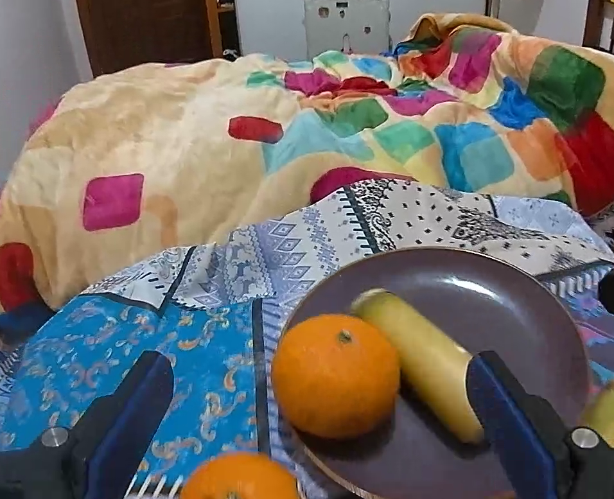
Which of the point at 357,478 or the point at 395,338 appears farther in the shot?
the point at 395,338

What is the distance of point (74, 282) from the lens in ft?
1.51

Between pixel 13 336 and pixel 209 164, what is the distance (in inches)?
16.31

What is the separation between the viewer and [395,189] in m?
0.42

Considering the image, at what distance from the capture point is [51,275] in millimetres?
481

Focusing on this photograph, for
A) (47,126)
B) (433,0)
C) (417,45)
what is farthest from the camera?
(433,0)

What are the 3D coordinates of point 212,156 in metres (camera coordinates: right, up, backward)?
(-0.124, 0.122, -0.499)

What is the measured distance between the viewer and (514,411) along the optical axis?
7.2 centimetres

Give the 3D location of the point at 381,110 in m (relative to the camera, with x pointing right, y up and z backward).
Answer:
(0.121, 0.228, -0.614)

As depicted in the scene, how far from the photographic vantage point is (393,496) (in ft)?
0.51

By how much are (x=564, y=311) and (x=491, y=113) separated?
1.587ft

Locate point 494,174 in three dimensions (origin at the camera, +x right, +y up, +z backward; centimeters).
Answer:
(25.7, 10.3, -49.3)

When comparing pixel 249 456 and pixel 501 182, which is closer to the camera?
pixel 249 456

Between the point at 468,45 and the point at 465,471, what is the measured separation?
874 mm

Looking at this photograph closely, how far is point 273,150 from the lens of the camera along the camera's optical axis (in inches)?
20.57

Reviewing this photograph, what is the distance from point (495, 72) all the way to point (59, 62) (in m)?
2.35

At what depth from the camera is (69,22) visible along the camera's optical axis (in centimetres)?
187.6

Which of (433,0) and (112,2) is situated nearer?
(433,0)

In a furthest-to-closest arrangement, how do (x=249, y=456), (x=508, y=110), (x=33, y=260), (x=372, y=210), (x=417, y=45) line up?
(x=417, y=45) → (x=508, y=110) → (x=33, y=260) → (x=372, y=210) → (x=249, y=456)

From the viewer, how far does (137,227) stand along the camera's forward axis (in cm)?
44.9

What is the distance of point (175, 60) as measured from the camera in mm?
2208

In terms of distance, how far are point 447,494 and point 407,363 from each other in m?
0.08

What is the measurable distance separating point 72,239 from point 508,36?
86.2cm
